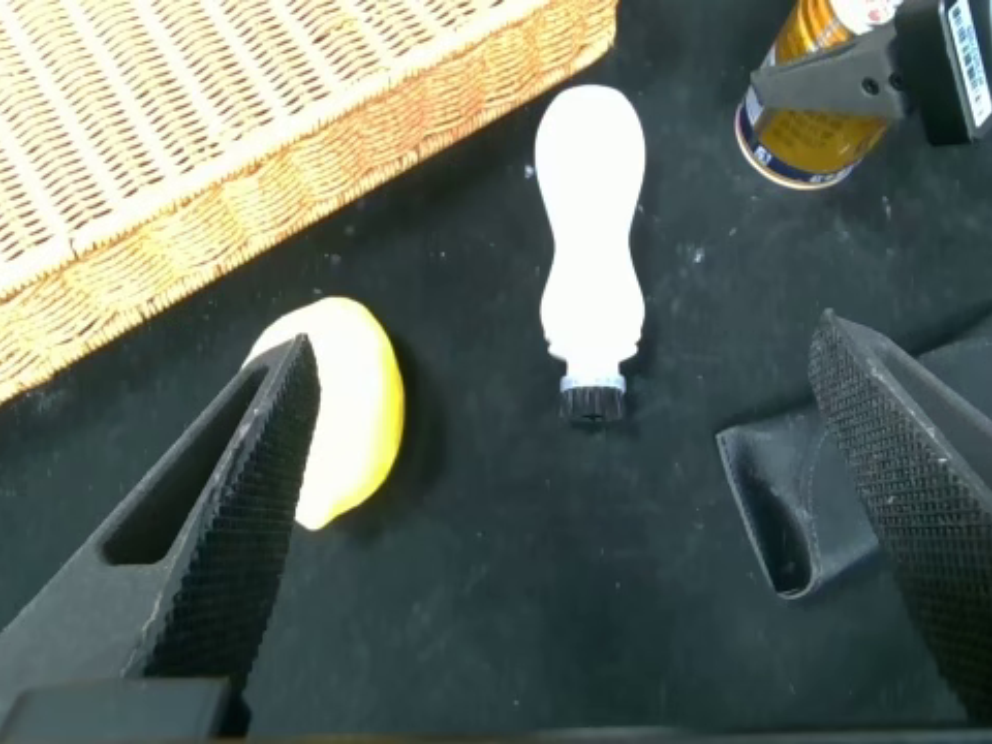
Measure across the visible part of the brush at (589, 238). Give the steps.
Physical size ≈ 15.3 cm
Opposite edges: (588, 85), (592, 422)
Size in the image = √((592 - 588)² + (422 - 85)²) = 337 px
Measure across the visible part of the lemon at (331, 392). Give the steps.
Physical size ≈ 7.8 cm
Opposite edges: (303, 309), (367, 499)
Size in the image = √((367 - 303)² + (499 - 309)²) = 200 px
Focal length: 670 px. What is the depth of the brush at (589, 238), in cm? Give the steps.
Depth = focal length · physical size / size in the image = 670 · 15.3 / 337 = 30.4 cm
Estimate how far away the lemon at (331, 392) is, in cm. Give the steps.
Depth = focal length · physical size / size in the image = 670 · 7.8 / 200 = 26.1 cm
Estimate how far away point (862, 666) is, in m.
0.271
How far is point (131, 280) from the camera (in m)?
0.271
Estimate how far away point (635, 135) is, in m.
0.304
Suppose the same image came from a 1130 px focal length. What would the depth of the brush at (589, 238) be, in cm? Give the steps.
Depth = focal length · physical size / size in the image = 1130 · 15.3 / 337 = 51.3 cm
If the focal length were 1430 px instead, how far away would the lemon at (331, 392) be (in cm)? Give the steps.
Depth = focal length · physical size / size in the image = 1430 · 7.8 / 200 = 55.8 cm
